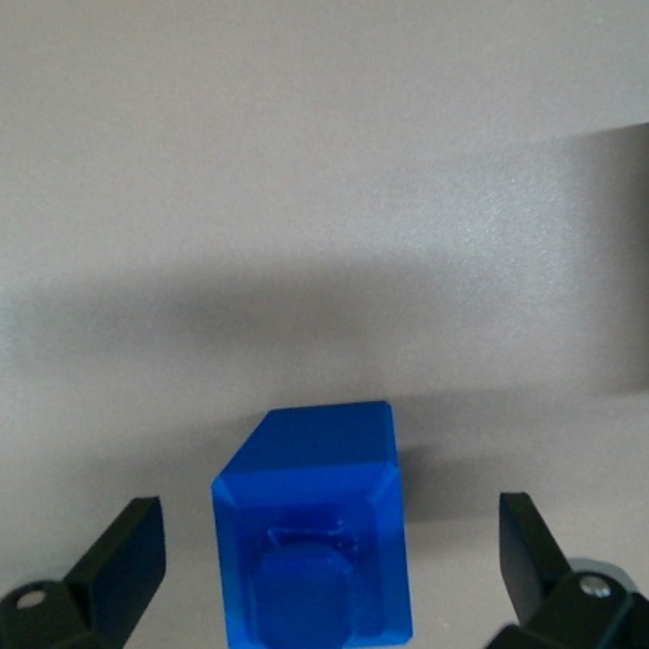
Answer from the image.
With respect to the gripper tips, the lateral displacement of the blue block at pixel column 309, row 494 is 0.2 inches to the left.
